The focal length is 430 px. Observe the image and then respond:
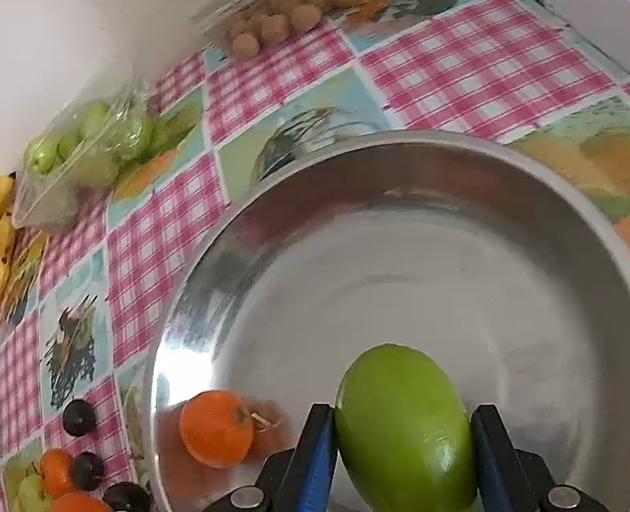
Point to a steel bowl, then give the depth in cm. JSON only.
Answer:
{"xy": [290, 245], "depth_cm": 22.7}

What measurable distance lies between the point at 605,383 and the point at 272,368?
15.1 centimetres

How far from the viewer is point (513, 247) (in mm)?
171

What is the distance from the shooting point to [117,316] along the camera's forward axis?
0.291 metres

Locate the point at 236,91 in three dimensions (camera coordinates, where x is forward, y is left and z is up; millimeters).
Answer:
(335, 68, 134)

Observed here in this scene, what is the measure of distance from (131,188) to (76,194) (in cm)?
6.6

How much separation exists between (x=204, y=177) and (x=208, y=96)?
0.106 metres

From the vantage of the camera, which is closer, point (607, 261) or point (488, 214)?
point (607, 261)

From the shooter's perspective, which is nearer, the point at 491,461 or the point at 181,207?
the point at 491,461

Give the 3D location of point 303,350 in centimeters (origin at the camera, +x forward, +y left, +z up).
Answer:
(20.5, 0.6, -4.5)

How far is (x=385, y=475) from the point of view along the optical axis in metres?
0.092

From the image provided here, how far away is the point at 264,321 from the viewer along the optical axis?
0.221 meters

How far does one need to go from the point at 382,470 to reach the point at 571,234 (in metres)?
0.114

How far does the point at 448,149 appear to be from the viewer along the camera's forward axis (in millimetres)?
178

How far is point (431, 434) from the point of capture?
0.299ft

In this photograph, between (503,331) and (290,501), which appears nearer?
(290,501)

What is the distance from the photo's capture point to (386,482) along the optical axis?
0.302 feet

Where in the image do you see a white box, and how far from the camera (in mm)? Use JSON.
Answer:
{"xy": [620, 20], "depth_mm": 168}

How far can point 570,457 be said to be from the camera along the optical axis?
0.127 meters
